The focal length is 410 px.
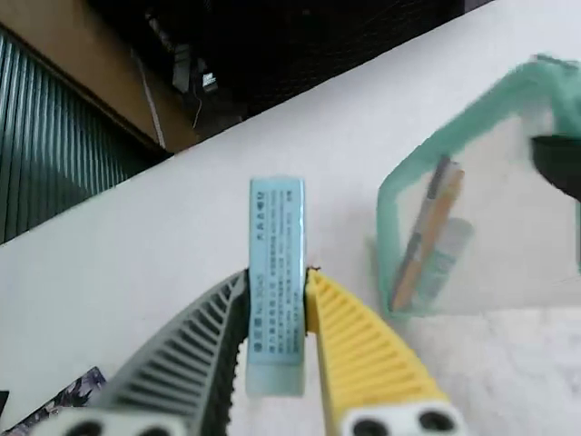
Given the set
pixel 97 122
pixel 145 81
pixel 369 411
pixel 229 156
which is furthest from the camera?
pixel 145 81

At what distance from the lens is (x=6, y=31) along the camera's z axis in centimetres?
81.2

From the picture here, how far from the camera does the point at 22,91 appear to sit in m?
0.869

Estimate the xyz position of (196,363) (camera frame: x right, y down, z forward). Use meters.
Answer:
(-0.021, 0.033, 0.093)

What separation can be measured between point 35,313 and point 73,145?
596mm

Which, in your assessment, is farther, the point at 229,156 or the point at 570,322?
the point at 229,156

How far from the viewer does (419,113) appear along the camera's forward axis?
480 mm

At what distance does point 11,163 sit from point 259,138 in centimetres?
58.9

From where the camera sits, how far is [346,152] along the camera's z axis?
0.483 m

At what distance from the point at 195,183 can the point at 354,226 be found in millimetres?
214

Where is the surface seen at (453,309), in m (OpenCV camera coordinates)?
(0.138, 0.077, 0.348)

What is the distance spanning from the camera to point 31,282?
52.1cm

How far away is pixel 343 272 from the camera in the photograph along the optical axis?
41.3 centimetres

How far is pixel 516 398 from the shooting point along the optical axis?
321 mm

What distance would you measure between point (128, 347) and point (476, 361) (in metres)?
0.342

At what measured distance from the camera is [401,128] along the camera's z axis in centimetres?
47.7
